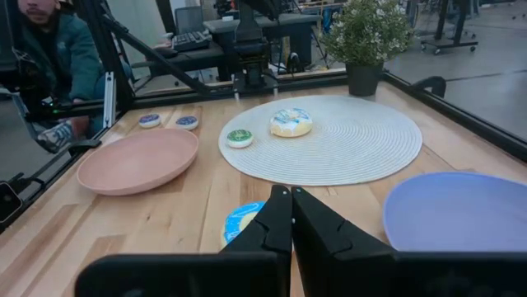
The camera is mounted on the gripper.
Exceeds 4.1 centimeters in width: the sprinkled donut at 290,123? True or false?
True.

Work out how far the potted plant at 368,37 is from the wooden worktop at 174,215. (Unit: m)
0.519 meters.

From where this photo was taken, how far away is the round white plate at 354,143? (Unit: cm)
46.2 centimeters.

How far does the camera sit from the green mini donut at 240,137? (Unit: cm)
49.8 centimeters.

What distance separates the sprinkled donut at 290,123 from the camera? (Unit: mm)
506 millimeters.

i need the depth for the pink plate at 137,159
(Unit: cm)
48.2 centimeters.

